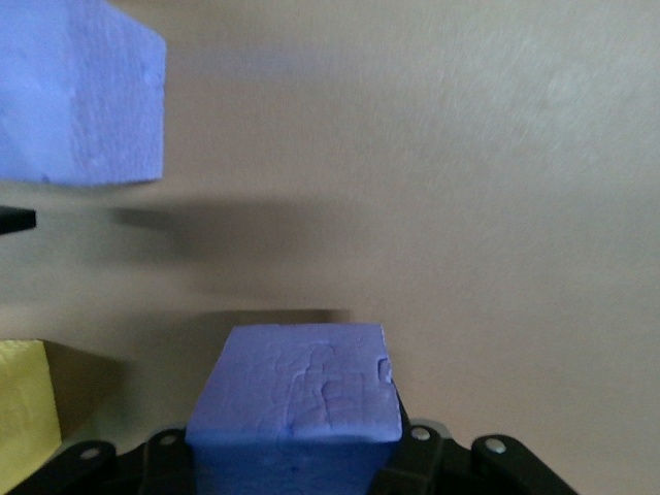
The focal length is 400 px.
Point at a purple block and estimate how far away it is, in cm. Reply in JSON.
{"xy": [296, 415], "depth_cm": 10.9}
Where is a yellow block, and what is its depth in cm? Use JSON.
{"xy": [31, 438], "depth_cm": 19.3}
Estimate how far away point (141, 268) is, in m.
0.194
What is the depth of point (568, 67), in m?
0.164
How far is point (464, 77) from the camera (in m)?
0.167
